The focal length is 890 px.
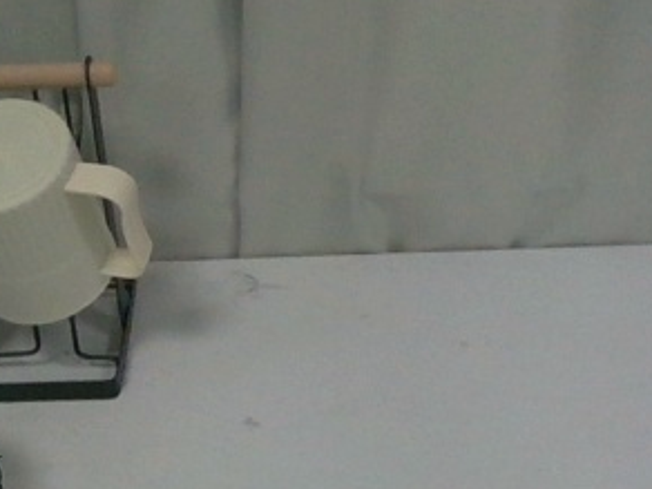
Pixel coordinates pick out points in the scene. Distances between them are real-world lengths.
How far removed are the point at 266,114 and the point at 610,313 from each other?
251mm

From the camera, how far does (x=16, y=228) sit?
40.5 cm

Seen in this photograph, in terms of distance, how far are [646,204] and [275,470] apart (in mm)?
325

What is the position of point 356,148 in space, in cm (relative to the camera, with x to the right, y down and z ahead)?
(1.8, -6.0, 56.5)

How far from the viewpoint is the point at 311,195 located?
58.8 centimetres

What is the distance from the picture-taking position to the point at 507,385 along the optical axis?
1.695 ft

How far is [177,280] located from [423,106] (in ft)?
0.655

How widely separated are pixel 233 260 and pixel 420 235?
0.131 meters

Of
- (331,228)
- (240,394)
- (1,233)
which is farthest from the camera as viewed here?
(331,228)

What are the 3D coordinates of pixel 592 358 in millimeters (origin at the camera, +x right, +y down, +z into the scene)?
(157, 68, 540)

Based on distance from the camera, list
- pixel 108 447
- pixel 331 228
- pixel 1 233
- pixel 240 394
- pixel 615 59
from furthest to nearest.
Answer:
pixel 331 228 > pixel 615 59 > pixel 240 394 > pixel 108 447 > pixel 1 233

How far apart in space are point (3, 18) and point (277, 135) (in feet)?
0.573

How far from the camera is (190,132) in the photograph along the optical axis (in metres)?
0.553

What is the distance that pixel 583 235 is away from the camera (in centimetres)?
63.1

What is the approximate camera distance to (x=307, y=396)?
0.501 m

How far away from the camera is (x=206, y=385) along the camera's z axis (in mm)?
508

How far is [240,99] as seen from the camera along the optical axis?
54.3 cm

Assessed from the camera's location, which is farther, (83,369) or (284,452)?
(83,369)

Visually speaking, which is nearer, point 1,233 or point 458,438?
point 1,233

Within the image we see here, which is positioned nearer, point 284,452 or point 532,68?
point 284,452

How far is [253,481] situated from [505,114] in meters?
0.273

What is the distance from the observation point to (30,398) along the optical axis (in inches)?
19.39

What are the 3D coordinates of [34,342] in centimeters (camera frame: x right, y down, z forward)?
(-17.6, 5.9, 52.2)
